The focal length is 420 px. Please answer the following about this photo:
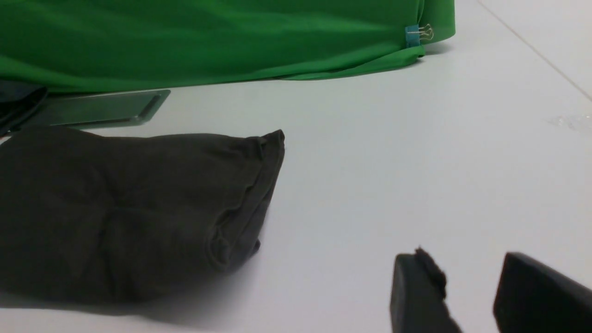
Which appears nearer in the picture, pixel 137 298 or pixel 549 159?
pixel 137 298

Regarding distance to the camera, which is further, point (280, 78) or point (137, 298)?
point (280, 78)

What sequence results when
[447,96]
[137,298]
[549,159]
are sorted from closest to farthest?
[137,298] < [549,159] < [447,96]

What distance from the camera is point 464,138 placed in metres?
0.458

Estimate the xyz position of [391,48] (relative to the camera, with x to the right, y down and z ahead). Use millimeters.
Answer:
(132, -192, 640)

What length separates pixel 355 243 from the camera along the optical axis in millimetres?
352

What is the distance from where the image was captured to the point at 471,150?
1.438ft

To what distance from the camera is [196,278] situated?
300 millimetres

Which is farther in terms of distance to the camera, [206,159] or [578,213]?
[206,159]

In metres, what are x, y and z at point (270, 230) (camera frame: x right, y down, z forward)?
(-0.031, 0.051, 0.380)

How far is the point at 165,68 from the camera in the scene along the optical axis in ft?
2.225

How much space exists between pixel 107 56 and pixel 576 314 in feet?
2.407

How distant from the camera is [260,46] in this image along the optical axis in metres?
0.647

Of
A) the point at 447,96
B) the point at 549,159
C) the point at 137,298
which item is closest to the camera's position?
the point at 137,298

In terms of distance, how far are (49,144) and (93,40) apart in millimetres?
261

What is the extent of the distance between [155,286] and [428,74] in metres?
0.469

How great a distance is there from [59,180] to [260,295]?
0.867ft

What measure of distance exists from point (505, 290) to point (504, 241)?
0.253 m

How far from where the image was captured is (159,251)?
318mm

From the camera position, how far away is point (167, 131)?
568 mm

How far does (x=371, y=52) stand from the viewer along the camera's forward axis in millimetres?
638

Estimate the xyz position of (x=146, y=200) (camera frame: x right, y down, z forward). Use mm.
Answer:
(-157, 26, 417)

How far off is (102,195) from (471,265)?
1.153ft
